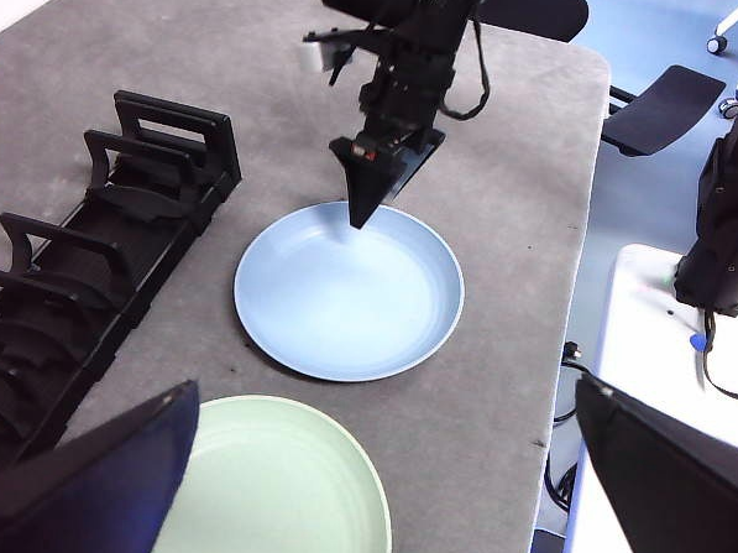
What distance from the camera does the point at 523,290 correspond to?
0.52 m

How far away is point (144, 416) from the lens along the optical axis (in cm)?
11.0

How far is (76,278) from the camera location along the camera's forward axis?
0.47 metres

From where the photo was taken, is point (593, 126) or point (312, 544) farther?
point (593, 126)

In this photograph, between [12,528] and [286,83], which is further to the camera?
[286,83]

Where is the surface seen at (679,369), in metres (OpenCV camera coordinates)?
(0.272, 0.081, 0.484)

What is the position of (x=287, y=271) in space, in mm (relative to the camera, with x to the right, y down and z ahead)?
(-76, -5, 524)

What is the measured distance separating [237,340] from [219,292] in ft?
0.18

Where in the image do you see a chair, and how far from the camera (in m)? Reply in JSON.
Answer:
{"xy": [664, 103], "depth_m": 1.388}

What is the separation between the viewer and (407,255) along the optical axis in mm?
539

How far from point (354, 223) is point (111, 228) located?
22.9cm

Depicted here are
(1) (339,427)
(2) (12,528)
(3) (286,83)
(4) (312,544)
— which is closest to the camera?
(2) (12,528)

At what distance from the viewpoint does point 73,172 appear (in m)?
0.60

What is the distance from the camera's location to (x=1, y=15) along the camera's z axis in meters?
0.77

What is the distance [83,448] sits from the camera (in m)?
0.10

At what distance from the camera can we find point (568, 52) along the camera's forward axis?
795mm

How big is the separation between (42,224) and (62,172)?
177 millimetres

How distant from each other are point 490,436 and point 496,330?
0.325 ft
